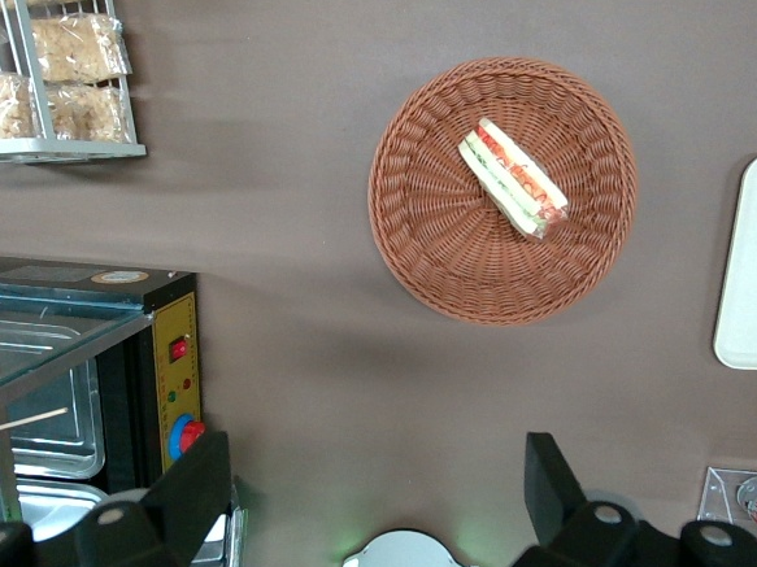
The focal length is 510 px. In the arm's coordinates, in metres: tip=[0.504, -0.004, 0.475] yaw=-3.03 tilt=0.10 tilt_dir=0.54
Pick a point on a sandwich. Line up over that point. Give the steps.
Sandwich: pixel (513, 177)
Going straight down, the gripper lands at: (440, 244)
Offset right in the picture ~ 0.078 m
Offset up in the picture ~ 0.081 m
Picture right, in the arm's axes = (cos(yaw), sin(yaw)) = (cos(-3.03), sin(-3.03)) = (-0.994, -0.111)
Picture up, in the arm's axes = (-sin(yaw), cos(yaw)) = (0.111, -0.994)
Move = offset right * picture right + offset up * picture up = 0.078 * (-0.994, -0.111) + 0.081 * (0.111, -0.994) = (-0.069, -0.089) m
New position = tip + move = (0.504, -0.004) + (-0.069, -0.089) = (0.435, -0.093) m
Length of the move = sqrt((-0.069)**2 + (-0.089)**2) = 0.113 m
Lined up before moving (within 0.02 m)? 0.113 >= 0.02, so no
